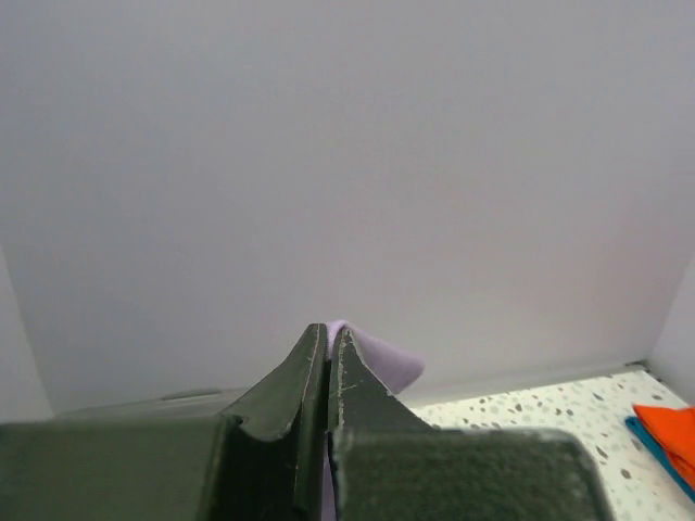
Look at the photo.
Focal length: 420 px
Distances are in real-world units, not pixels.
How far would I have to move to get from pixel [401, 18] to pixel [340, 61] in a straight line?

0.093 metres.

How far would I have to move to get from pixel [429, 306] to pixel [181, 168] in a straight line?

0.447 metres.

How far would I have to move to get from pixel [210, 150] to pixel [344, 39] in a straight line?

0.219 metres.

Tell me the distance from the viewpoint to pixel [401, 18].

0.529 metres.

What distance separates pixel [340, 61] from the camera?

0.532 metres.

